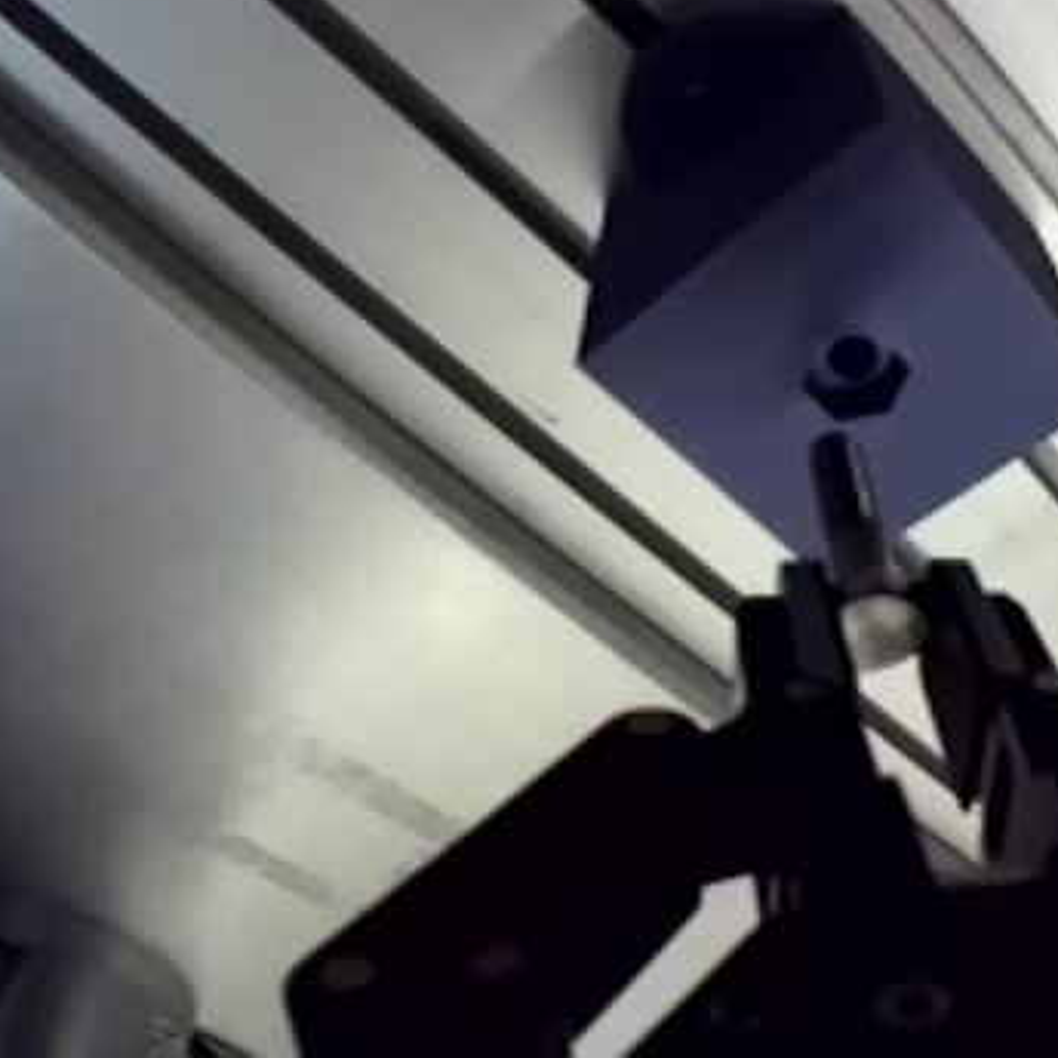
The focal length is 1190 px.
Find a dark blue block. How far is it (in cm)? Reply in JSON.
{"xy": [813, 226], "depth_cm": 20.0}
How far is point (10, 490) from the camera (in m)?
0.321
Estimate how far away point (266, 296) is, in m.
0.294
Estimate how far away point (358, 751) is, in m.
0.389
